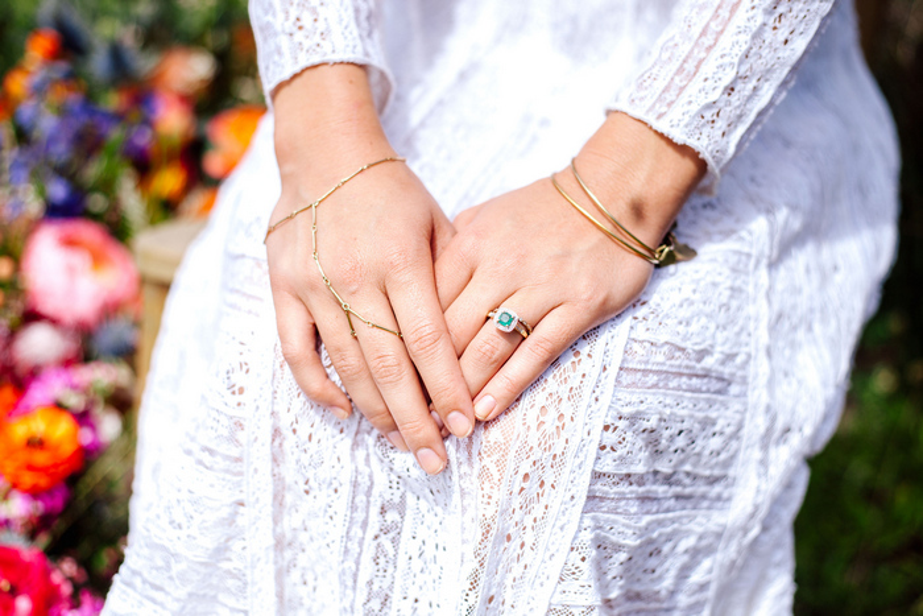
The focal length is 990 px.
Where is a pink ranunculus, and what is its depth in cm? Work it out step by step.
Location: (77, 272)
Edge pixels: (25, 248), (135, 298)
Size in the image = sqrt((135 - 25)^2 + (298 - 248)^2) = 121 px
True size ≈ 7.8 cm
Distance = focal length * true size / size in the image = 990 * 7.8 / 121 = 63.8 cm
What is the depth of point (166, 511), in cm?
40.2
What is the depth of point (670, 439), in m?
0.379
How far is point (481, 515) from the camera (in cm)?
35.2
